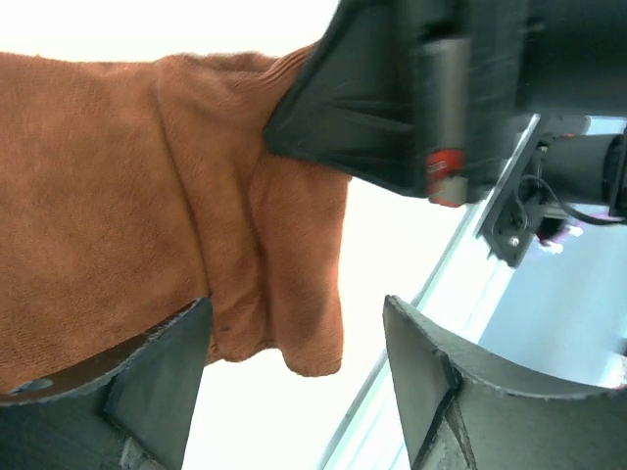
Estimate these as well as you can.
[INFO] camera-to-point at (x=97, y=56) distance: 15 centimetres.
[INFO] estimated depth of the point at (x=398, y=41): 11 centimetres.
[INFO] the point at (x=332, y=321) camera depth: 18 centimetres.
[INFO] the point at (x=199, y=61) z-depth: 15 centimetres.
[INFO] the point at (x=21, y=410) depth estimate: 5 centimetres.
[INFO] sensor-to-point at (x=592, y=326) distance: 55 centimetres.
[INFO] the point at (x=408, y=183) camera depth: 13 centimetres.
